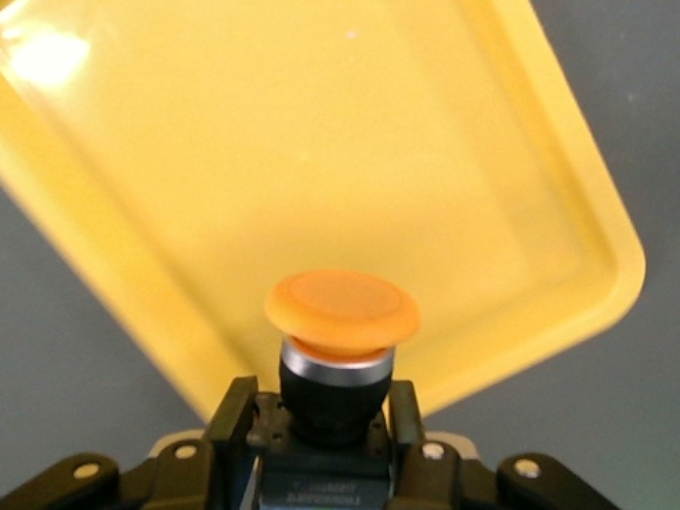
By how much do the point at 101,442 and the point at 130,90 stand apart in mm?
246

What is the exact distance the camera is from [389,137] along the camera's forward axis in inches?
11.25

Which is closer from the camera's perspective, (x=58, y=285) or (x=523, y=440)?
(x=58, y=285)

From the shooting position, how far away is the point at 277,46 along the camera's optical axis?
0.269 metres

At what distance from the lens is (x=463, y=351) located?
32.0 centimetres

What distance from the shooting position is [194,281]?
0.323 m

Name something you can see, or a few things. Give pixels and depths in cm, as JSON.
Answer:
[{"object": "orange-yellow-capped button", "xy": [340, 308], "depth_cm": 13.3}, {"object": "tray", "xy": [315, 101], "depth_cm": 27.9}]

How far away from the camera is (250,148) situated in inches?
11.43

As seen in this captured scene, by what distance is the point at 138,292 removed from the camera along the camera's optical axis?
0.301 metres

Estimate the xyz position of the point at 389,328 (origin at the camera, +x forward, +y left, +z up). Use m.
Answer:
(0.130, -0.012, -0.018)

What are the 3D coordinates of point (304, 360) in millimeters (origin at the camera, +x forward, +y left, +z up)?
(130, 8, -25)

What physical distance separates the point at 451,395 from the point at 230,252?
154mm

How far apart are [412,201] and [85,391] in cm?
25.2

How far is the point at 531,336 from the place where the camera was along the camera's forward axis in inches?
11.91

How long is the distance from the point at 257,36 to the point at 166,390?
0.767 feet

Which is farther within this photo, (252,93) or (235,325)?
(235,325)

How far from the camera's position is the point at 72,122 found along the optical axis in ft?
0.943

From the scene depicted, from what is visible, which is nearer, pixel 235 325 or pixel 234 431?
pixel 234 431
